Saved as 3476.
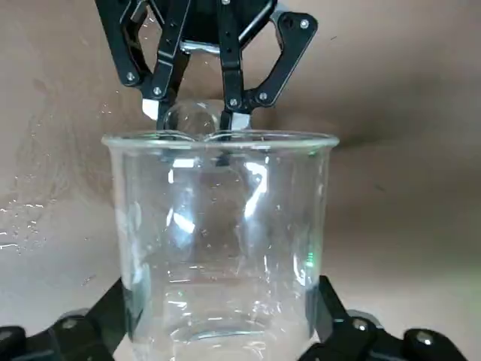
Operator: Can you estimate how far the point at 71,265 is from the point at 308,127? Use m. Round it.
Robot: 0.33
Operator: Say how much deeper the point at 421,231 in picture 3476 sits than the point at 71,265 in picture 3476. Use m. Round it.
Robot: 0.07
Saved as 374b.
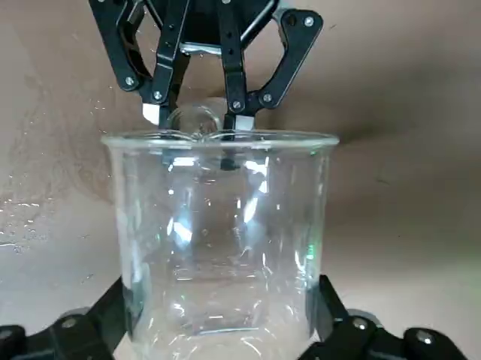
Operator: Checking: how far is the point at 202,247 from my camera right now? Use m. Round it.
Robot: 0.21
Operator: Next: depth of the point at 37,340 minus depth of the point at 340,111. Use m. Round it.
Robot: -0.27
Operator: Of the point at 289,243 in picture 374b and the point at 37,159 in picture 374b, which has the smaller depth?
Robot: point at 289,243 in picture 374b
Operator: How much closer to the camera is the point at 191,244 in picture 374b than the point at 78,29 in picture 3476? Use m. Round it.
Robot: 0.12
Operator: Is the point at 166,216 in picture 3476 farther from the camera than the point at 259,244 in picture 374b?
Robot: No.
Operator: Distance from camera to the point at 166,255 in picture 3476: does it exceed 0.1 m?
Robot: Yes.
